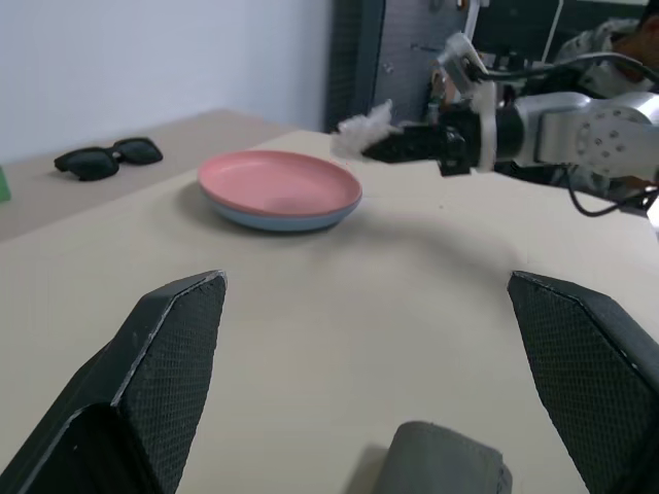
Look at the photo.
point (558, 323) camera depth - 8 cm
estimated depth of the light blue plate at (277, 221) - 41 cm
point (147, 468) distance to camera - 6 cm
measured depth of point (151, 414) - 6 cm
